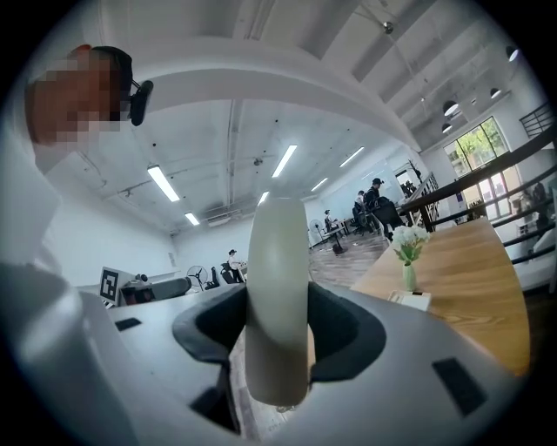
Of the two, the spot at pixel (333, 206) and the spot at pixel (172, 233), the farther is the spot at pixel (333, 206).
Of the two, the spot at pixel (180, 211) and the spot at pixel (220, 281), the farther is the spot at pixel (220, 281).
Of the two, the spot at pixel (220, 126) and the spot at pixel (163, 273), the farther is the spot at pixel (163, 273).
